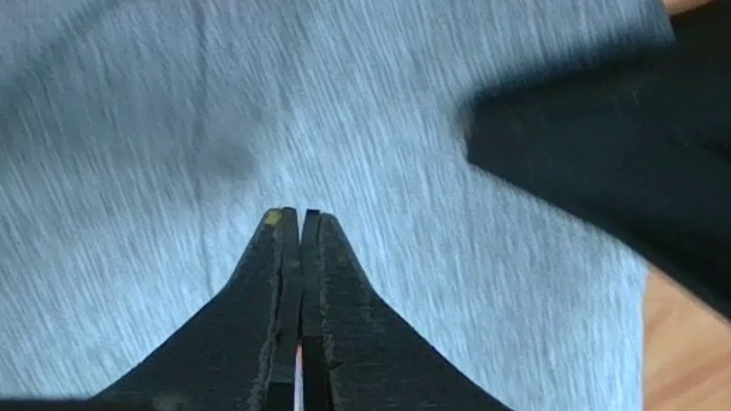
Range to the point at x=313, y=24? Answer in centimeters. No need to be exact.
14 centimetres

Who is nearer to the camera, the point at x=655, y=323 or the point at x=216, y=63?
the point at x=216, y=63

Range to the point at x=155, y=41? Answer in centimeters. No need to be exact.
13 centimetres

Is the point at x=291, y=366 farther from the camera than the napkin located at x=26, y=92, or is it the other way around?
the napkin located at x=26, y=92

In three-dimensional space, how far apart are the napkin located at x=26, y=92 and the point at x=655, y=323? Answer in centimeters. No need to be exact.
24 centimetres

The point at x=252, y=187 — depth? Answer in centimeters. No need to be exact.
15 centimetres

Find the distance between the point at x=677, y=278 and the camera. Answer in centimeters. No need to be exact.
15 centimetres

